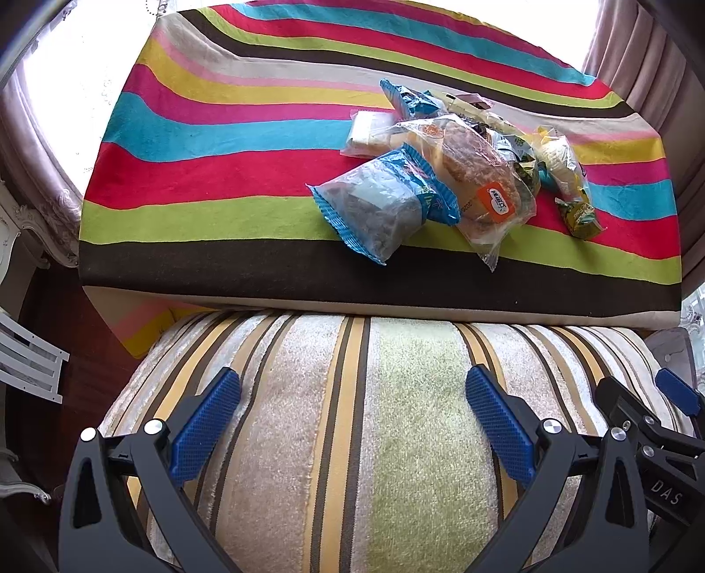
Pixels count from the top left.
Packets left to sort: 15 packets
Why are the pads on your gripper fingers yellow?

The pads on my gripper fingers are blue, not yellow.

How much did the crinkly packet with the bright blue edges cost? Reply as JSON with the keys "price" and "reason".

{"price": null, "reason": "I can't tell what it cost from the photo."}

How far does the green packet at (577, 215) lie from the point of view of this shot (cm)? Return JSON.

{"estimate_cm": 19.8}

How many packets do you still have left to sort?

15 packets

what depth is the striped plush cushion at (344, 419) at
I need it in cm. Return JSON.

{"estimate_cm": 9.7}

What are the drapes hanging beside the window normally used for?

Covering a window and blocking light

